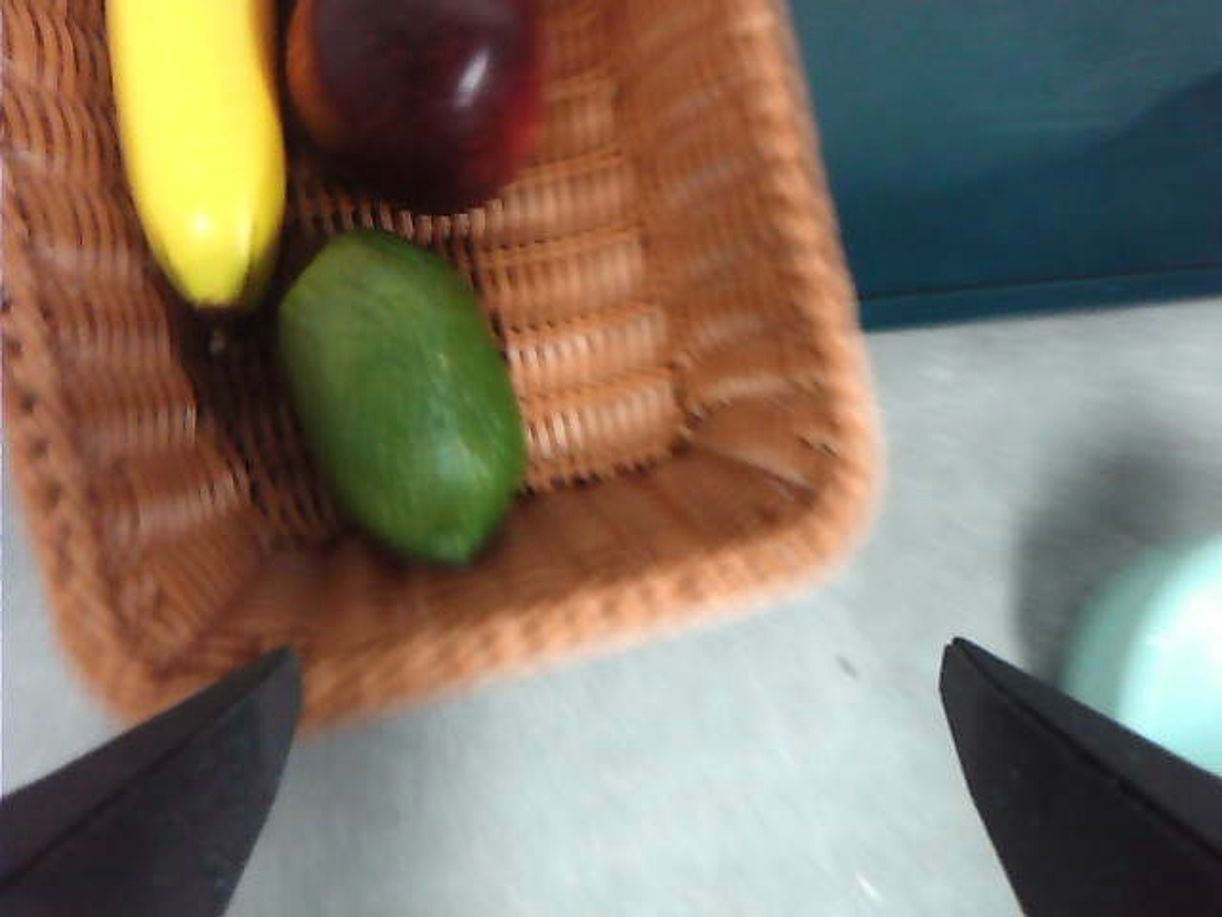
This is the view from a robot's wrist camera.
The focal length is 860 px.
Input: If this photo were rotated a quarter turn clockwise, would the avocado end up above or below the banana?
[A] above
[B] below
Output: [B]
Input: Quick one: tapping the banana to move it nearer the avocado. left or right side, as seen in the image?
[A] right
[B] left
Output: [B]
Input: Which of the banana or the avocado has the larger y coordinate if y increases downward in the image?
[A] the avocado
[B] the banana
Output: [A]
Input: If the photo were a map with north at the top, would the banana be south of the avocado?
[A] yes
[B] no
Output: [B]
